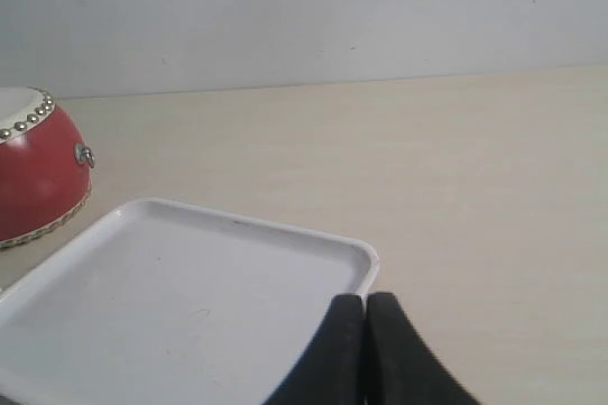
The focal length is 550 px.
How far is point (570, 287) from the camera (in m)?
0.371
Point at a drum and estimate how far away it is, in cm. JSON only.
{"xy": [46, 160], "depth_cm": 46.4}
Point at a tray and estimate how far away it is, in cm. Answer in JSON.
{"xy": [153, 332], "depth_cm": 37.3}
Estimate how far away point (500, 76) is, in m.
0.661
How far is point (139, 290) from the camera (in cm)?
40.9
